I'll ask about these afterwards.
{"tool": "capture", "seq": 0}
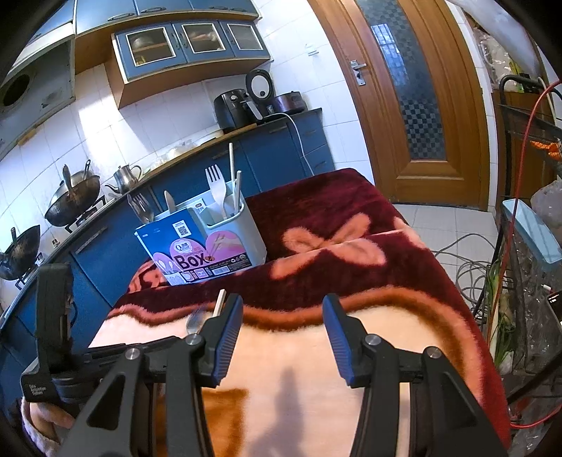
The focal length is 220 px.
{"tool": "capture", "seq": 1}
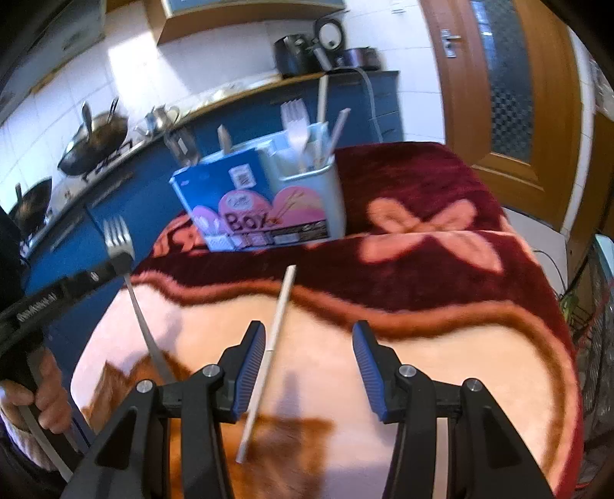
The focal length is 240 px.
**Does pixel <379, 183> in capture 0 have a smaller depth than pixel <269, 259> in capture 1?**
no

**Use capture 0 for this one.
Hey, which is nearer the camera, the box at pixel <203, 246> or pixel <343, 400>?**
pixel <343, 400>

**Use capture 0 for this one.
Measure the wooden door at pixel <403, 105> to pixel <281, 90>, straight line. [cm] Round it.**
91

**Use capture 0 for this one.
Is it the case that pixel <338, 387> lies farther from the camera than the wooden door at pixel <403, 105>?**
no

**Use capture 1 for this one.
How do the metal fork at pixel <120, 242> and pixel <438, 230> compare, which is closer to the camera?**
metal fork at pixel <120, 242>

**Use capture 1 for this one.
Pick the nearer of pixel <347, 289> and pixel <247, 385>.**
pixel <247, 385>

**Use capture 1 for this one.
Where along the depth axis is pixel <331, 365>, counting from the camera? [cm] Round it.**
15

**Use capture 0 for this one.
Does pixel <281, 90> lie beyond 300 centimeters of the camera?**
no

